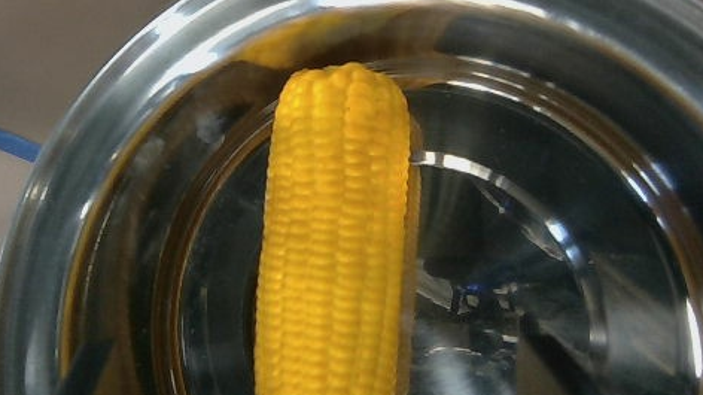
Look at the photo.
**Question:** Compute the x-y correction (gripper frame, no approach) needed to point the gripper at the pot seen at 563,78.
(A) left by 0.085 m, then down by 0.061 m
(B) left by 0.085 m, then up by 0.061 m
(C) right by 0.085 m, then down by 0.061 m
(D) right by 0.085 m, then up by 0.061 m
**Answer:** D

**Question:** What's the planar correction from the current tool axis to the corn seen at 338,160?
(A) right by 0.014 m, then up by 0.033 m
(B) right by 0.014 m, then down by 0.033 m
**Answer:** A

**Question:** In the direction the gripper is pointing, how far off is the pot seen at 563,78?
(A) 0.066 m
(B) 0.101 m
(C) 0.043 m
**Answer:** A

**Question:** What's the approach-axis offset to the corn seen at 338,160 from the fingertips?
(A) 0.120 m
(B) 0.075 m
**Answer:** B

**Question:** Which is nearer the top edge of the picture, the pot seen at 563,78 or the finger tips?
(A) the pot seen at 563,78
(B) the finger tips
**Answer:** A

